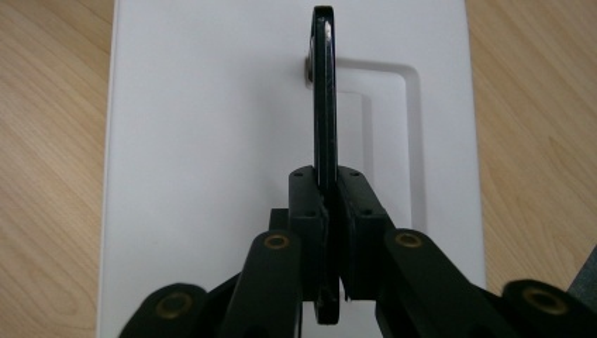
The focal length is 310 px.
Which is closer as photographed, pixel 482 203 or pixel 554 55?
pixel 482 203

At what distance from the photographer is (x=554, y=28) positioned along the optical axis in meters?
0.231

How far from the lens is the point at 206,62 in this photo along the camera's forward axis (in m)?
0.176

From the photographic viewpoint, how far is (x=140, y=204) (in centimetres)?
16.2

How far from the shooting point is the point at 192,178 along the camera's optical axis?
0.553ft

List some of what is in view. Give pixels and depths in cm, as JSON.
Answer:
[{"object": "black handle", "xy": [324, 90], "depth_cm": 9.3}]

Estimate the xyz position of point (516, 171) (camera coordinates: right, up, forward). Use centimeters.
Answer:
(15.2, -0.2, 21.2)

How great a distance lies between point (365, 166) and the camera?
0.187 metres

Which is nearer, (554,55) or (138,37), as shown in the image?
(138,37)

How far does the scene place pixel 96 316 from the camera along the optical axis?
0.511 feet

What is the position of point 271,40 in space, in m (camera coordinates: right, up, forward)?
(-0.016, 0.077, 0.184)

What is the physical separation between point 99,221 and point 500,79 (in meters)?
0.272

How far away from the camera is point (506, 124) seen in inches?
8.44

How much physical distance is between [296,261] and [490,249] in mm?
192

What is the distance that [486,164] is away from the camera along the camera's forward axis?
0.208 metres

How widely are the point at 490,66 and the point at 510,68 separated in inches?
0.65

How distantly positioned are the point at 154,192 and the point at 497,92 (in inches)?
9.24

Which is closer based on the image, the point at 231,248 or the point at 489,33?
the point at 231,248
